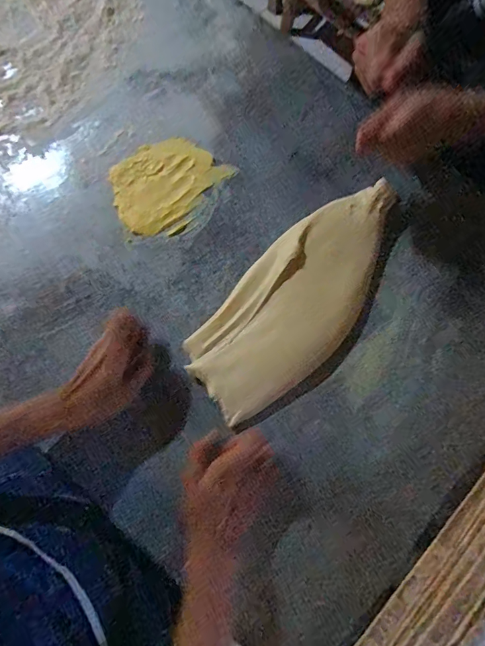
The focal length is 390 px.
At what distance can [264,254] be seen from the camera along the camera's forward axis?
490mm

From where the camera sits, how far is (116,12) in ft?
1.844

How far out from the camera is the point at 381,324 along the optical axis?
499 mm

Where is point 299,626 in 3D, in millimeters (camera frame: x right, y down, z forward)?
(63, 338, 436)

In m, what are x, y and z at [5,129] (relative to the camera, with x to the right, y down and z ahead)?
(-0.318, -0.258, 0.523)

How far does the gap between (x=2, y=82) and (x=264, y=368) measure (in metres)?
0.529

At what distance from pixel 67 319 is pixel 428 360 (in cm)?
45.5

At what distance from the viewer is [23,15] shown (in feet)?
1.815

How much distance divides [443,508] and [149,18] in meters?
0.764

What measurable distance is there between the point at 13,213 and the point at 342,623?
0.624 m

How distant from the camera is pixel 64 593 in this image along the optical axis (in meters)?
0.372

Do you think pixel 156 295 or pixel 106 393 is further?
pixel 156 295

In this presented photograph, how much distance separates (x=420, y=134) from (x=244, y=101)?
238 mm

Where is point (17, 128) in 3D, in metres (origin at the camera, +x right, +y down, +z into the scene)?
(-0.303, -0.261, 0.526)

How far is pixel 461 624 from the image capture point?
34.6 centimetres

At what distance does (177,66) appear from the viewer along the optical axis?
54.7 centimetres

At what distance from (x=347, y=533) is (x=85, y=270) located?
1.464 ft

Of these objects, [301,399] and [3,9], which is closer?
[301,399]

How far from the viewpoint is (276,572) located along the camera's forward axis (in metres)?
0.447

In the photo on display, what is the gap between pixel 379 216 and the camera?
0.497 metres

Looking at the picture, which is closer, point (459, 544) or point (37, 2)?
point (459, 544)
